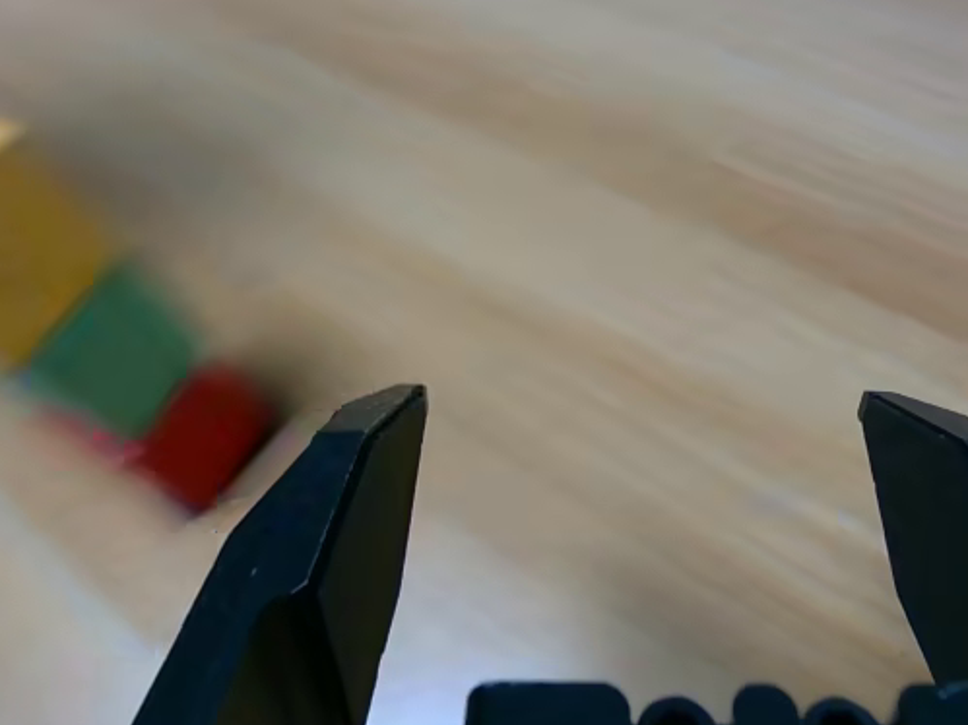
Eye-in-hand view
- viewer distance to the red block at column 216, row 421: 23.3cm.
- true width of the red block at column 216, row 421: 4.1cm.
